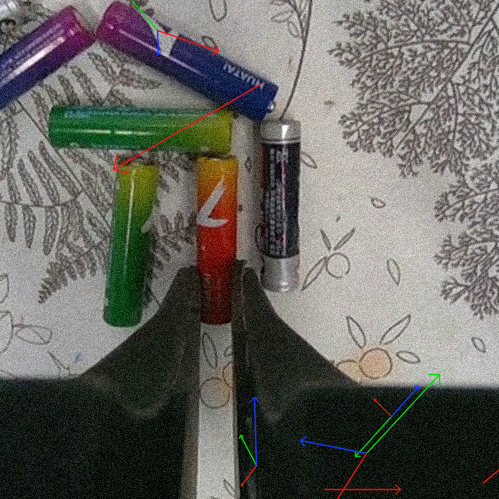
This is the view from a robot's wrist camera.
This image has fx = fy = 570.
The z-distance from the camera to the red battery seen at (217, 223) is 14 centimetres.
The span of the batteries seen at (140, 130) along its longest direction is 4 centimetres.
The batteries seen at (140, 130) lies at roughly 13 centimetres from the camera.
